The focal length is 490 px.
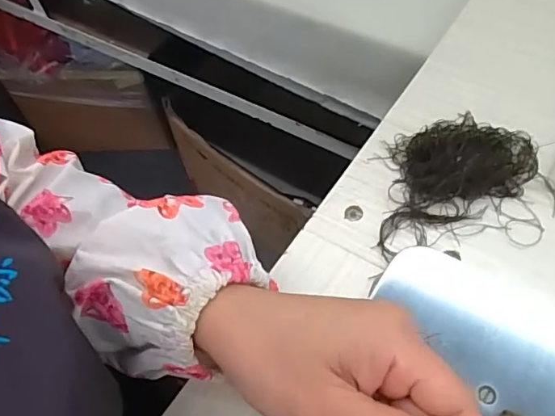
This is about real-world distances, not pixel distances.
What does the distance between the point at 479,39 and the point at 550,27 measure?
68 millimetres

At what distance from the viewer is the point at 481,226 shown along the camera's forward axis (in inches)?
12.10

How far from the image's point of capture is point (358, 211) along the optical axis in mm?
325

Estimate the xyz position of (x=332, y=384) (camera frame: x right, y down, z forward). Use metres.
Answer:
(0.020, 0.065, 0.180)

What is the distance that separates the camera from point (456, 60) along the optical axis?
40.4 cm

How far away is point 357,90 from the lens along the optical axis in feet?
1.85

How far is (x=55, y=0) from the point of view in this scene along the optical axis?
35.34 inches

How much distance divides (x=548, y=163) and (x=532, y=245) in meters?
0.07

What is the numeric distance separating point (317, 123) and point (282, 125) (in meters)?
0.07

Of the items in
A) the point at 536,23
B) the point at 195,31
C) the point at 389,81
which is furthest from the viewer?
the point at 195,31

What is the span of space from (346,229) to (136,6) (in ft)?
1.75

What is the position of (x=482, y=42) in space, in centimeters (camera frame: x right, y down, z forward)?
(17.5, -14.1, 41.3)

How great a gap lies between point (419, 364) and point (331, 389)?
0.03m

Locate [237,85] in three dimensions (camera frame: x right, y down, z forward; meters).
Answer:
(-0.061, -0.188, 0.768)

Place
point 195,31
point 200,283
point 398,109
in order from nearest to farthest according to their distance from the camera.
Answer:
point 200,283 → point 398,109 → point 195,31

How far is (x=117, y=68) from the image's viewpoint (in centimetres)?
127.0

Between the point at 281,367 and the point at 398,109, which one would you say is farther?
the point at 398,109

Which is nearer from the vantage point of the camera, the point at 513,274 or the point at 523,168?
the point at 513,274

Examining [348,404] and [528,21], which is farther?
[528,21]

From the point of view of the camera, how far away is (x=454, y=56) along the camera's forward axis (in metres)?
0.41

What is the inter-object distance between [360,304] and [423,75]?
0.26m

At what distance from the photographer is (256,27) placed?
0.57m

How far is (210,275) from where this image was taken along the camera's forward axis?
0.21 metres
